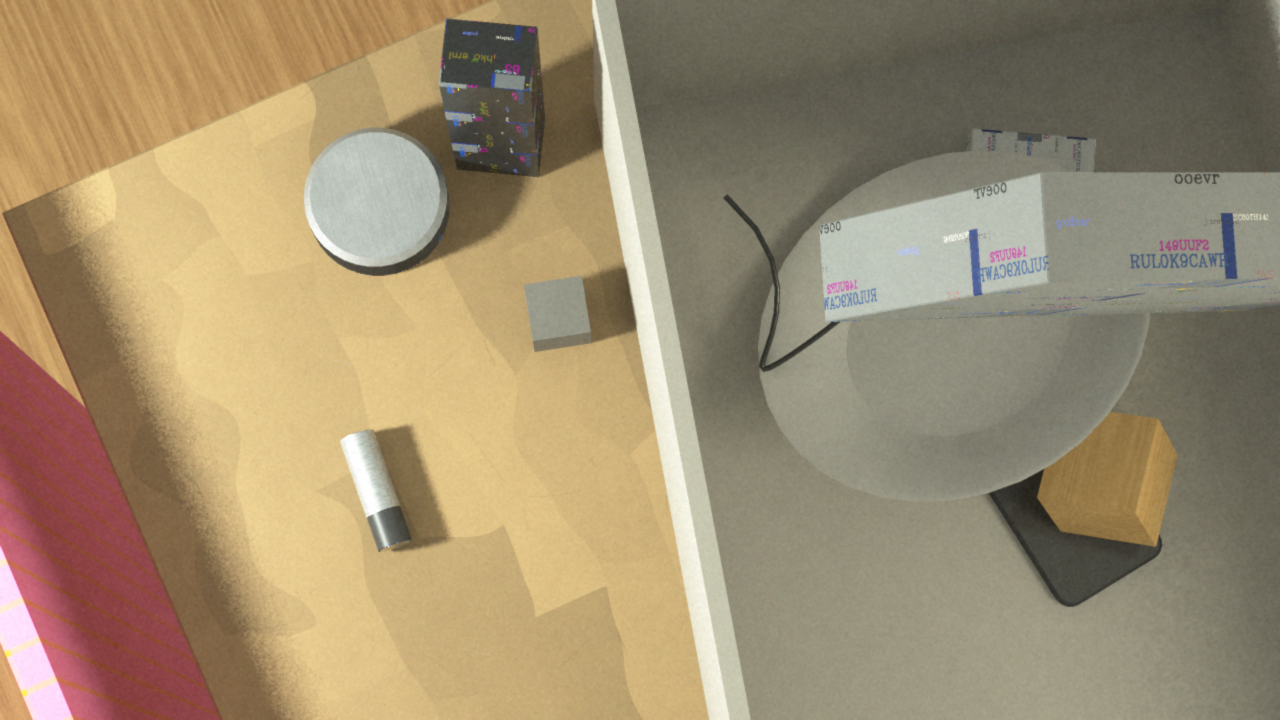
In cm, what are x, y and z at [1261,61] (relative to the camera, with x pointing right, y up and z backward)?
(36.7, 17.6, -162.7)

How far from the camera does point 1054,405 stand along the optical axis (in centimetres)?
154.9

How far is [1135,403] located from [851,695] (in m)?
0.245

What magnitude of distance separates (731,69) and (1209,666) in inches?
17.73

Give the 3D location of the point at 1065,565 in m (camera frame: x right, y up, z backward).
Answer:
(0.250, -0.121, -1.618)

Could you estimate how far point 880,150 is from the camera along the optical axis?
5.487 feet

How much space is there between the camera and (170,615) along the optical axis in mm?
2187

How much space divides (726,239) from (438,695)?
12.68 inches

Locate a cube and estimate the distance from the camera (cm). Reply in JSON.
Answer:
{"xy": [1113, 481], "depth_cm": 155.3}

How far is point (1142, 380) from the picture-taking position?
1648 mm

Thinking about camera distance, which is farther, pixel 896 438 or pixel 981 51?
pixel 981 51

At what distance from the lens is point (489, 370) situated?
1648 mm

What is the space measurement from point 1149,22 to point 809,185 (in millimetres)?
234

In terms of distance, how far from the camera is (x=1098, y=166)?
5.486ft

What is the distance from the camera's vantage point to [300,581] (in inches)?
63.89

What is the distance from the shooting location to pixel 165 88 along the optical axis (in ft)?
7.828
